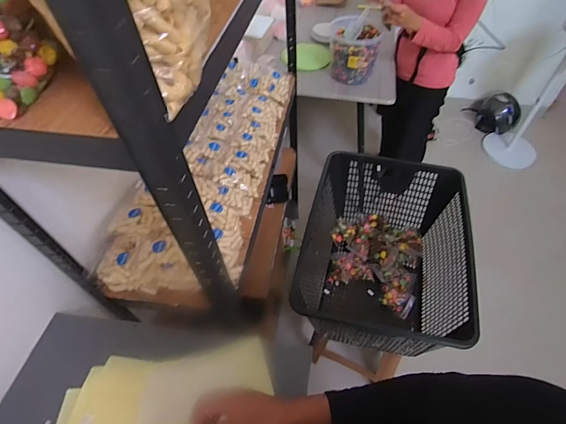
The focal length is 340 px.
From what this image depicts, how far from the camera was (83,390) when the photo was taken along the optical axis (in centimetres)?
59.3

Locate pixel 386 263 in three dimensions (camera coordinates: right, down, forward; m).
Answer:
(0.325, 0.159, 1.042)

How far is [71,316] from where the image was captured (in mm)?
667

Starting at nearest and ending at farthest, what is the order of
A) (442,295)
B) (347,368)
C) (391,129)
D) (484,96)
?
(442,295), (347,368), (391,129), (484,96)

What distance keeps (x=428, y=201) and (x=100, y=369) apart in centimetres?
92.9

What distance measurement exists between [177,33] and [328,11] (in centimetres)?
149.9

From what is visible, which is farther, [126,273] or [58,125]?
[126,273]

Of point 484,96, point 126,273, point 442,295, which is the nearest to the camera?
point 126,273

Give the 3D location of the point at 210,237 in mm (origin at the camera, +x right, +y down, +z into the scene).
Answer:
(-106, 38, 530)

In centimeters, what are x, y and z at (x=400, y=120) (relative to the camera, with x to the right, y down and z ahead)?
(53.2, -41.1, 149.2)

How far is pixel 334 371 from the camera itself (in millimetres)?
1226

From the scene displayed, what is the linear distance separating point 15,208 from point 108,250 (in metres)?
0.220

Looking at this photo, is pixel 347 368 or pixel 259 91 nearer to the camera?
pixel 259 91

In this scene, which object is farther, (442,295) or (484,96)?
(484,96)

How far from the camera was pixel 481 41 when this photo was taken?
169.2 cm

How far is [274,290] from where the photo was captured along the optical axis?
1.193 metres

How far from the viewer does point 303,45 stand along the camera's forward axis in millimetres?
1378

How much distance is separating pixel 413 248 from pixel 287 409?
2.536ft

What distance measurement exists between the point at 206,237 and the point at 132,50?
28.2 centimetres

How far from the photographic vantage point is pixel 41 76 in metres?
0.394

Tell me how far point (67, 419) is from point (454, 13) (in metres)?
1.446

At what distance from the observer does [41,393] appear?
60.3cm

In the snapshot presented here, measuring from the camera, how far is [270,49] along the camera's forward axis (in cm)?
148.5
